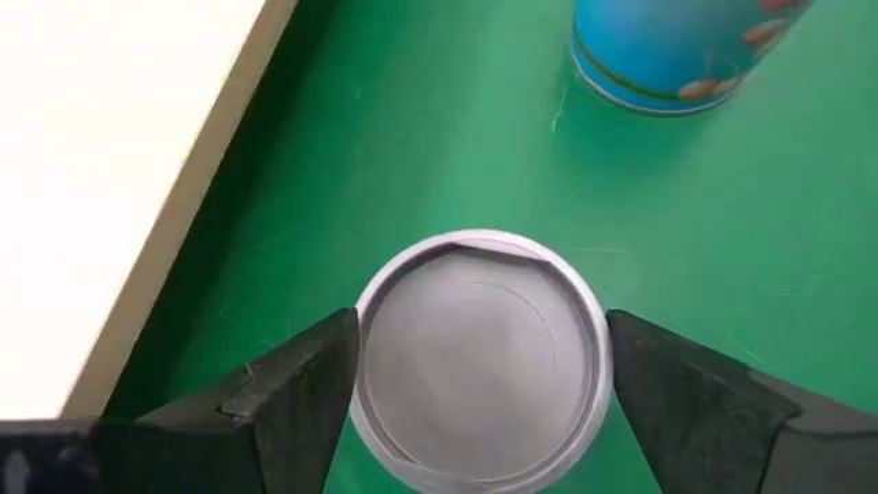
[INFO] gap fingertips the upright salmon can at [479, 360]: 0.8 cm
